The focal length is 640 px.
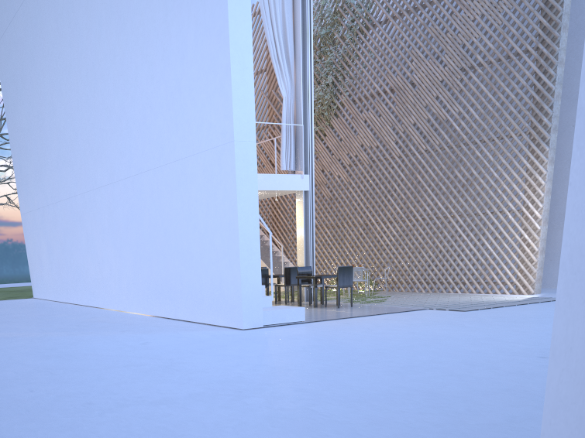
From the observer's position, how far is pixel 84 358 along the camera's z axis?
404 centimetres

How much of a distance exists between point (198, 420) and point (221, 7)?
3778 millimetres

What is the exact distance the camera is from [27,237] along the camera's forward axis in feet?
37.5

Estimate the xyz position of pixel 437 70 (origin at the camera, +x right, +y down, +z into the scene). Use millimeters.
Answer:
(1680, -1589, 8899)

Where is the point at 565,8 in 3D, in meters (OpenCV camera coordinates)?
(2.70, -1.91, 7.88)

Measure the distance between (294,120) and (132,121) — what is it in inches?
76.2

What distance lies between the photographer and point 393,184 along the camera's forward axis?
30.6 ft

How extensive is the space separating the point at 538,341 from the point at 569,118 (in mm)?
5256

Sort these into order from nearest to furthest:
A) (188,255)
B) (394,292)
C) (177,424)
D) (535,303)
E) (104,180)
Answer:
(177,424)
(188,255)
(535,303)
(104,180)
(394,292)

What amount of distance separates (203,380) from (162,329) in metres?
2.56

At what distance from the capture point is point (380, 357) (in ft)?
12.1

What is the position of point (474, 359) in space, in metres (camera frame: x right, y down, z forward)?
(0.99, 0.72, 3.50)

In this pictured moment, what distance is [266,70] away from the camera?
1147 cm

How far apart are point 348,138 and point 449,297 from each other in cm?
316

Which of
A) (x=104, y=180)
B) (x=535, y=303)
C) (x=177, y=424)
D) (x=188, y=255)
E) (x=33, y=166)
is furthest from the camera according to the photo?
(x=33, y=166)

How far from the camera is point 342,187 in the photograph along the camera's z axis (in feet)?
33.0

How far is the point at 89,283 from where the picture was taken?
8694 millimetres

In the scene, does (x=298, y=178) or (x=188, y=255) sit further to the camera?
(x=298, y=178)

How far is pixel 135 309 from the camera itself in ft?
24.1

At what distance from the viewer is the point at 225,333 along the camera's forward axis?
5092mm

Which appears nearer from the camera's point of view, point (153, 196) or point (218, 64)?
point (218, 64)

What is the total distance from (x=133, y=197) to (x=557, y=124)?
4.56 meters

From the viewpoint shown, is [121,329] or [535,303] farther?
[535,303]
